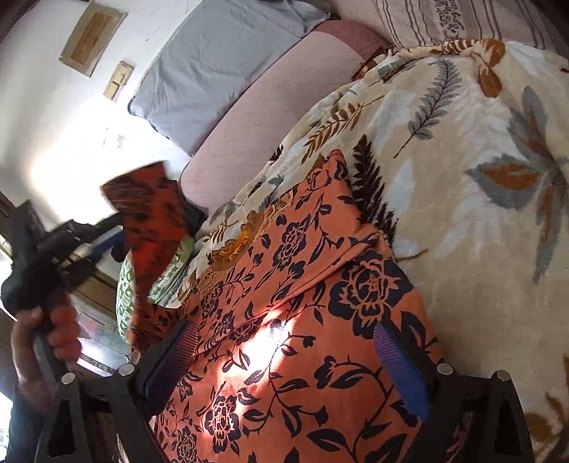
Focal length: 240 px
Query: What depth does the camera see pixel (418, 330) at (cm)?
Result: 12
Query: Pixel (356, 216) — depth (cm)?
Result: 21
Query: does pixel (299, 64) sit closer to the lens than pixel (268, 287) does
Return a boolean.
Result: False
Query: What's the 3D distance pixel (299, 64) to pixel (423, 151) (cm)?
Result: 43
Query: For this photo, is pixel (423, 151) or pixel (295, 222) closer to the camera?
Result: pixel (423, 151)
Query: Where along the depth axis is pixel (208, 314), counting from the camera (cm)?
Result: 36
